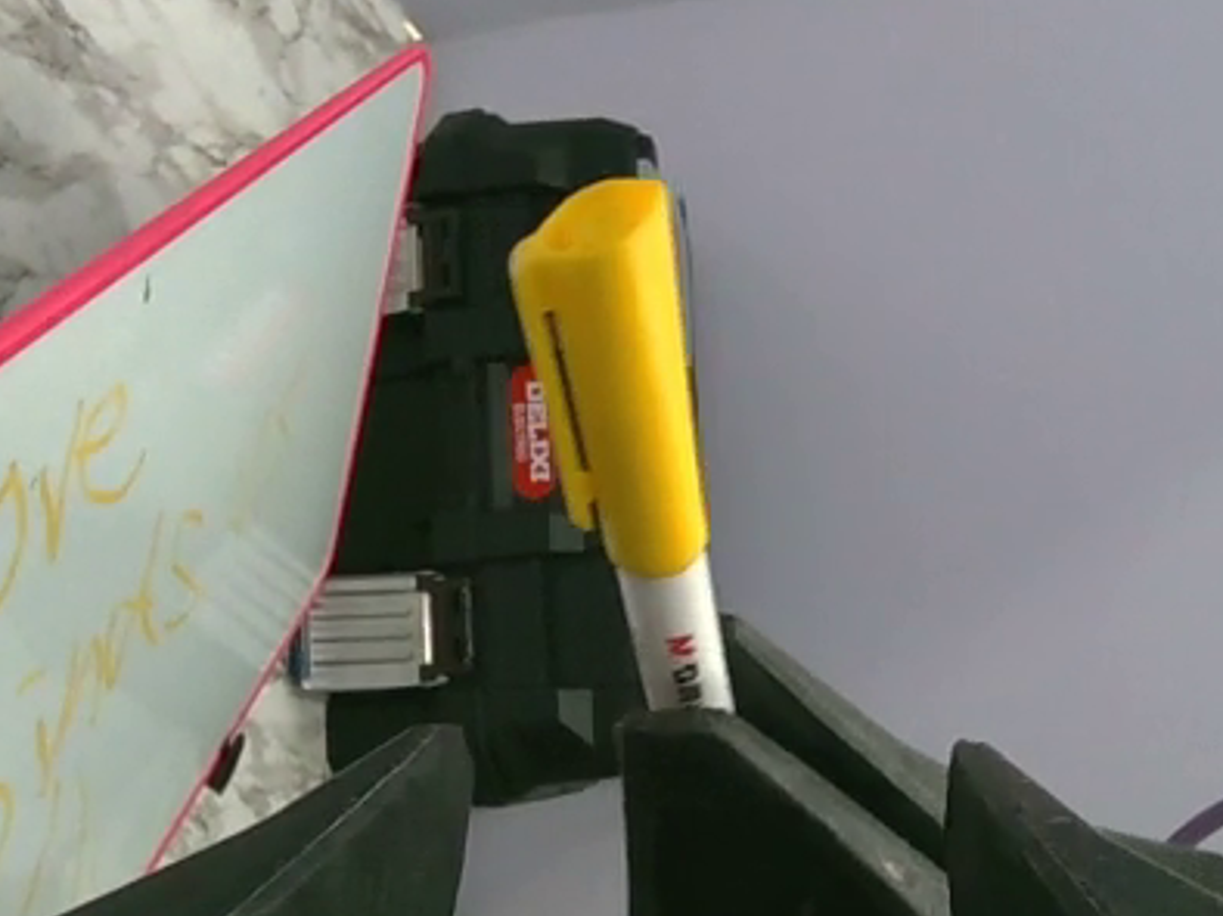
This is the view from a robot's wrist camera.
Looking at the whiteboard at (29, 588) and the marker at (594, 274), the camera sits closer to the marker.
